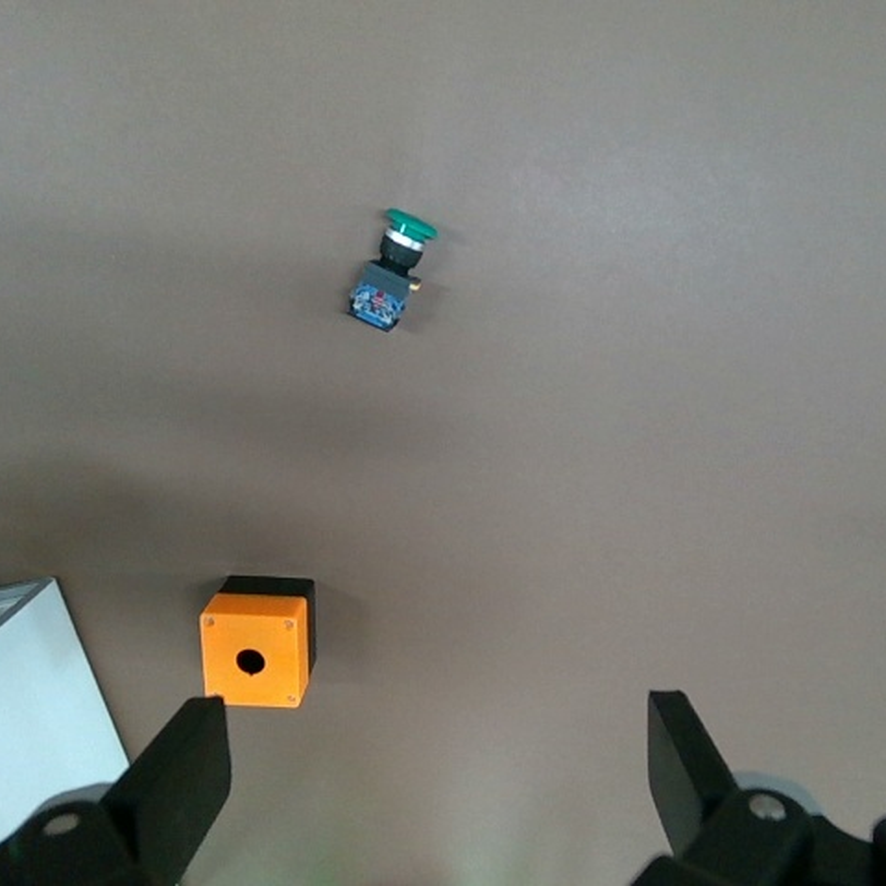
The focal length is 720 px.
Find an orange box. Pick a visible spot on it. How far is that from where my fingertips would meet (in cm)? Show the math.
Where the fingertips would meet: pixel (438, 706), depth ≈ 16.4 cm
Orange box: pixel (257, 622), depth ≈ 52.6 cm
Forward = object depth - fingertip depth = 52.6 - 16.4 = 36.2 cm
Right of the fingertips ≈ -15.8 cm
Down from the fingertips ≈ 7.1 cm
Straight-line distance = √(forward² + right² + down²) = √(36.2² + (-15.8)² + 7.1²) = 40.1 cm
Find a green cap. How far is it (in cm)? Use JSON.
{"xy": [410, 226], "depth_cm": 47.9}
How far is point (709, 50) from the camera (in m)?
0.47
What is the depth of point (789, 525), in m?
0.57
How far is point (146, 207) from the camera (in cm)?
50.2
